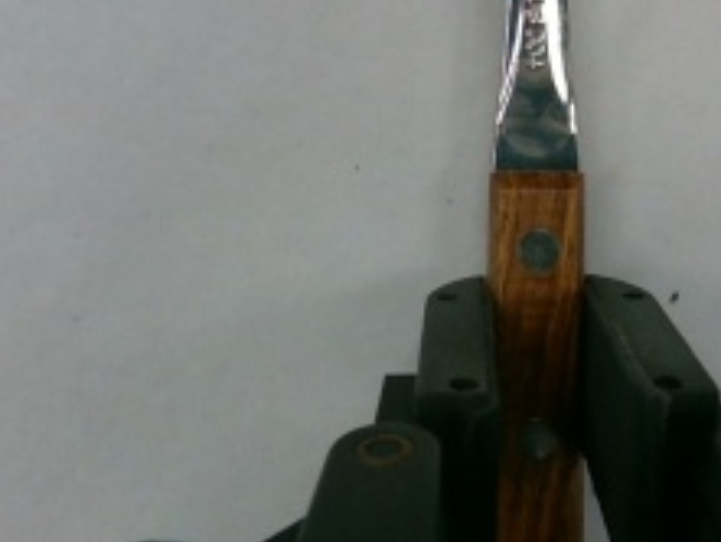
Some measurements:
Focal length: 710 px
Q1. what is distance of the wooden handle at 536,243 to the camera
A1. 85 mm

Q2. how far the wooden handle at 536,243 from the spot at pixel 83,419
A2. 81 mm

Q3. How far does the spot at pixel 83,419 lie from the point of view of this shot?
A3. 123 mm

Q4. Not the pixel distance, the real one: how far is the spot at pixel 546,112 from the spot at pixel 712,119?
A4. 34 mm

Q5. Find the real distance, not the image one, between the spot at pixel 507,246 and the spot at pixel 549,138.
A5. 15 mm

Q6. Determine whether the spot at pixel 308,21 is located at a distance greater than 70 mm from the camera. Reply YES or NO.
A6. YES

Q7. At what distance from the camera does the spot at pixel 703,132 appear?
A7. 104 mm

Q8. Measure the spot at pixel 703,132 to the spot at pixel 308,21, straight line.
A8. 64 mm

